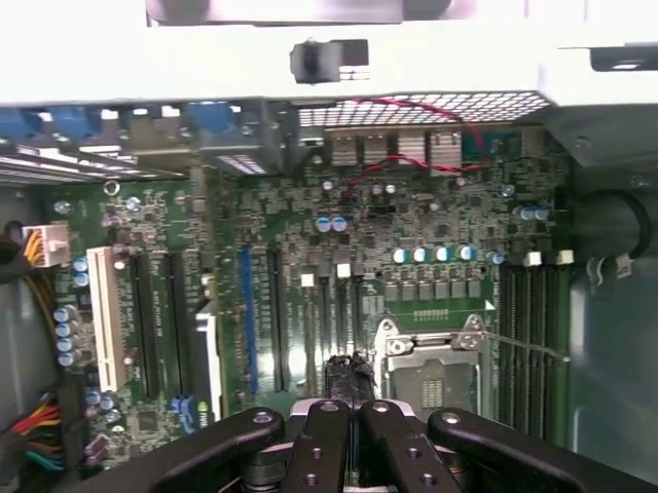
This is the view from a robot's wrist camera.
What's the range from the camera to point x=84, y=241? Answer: about 242 millimetres
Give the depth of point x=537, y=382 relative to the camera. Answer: about 261 millimetres
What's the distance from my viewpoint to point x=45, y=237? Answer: about 219 millimetres
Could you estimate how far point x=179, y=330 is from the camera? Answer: about 250 millimetres
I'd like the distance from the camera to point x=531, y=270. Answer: about 248 millimetres
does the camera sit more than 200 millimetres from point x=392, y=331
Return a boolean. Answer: true
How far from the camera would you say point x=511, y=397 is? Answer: about 263 millimetres
